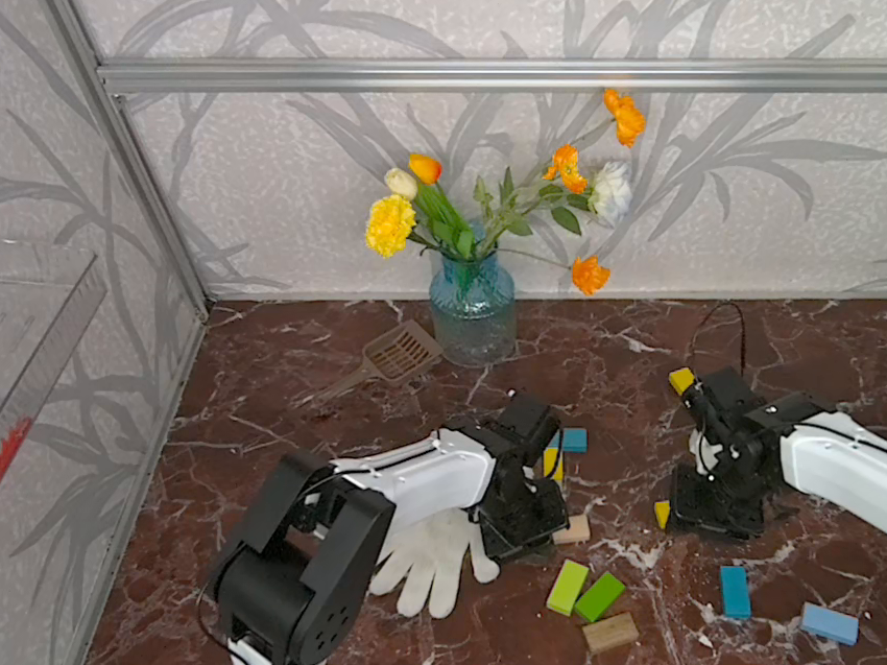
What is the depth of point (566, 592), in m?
0.91
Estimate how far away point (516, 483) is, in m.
0.77
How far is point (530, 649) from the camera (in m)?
0.89
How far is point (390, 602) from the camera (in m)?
0.92
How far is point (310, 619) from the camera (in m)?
0.51
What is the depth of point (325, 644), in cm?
53.3
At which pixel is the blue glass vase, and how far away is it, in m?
(476, 330), 1.068 m
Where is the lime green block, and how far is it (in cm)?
(571, 577), 92.5 cm
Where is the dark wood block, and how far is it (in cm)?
(617, 631), 88.2 cm
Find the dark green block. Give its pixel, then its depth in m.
(598, 600), 0.907 m
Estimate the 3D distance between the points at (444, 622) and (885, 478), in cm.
53.7
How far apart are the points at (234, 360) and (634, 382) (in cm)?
60.1
